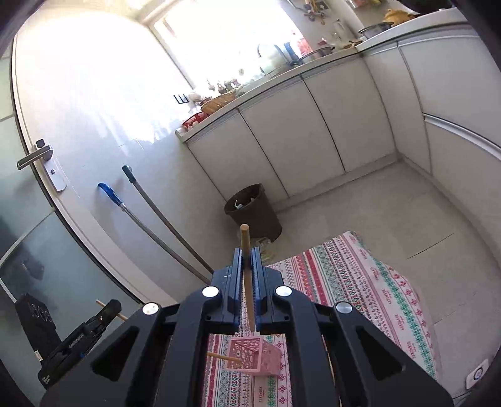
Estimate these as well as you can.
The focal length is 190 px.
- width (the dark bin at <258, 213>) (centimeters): 21.1
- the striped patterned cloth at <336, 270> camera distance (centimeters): 43.6
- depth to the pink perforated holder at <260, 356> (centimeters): 26.5
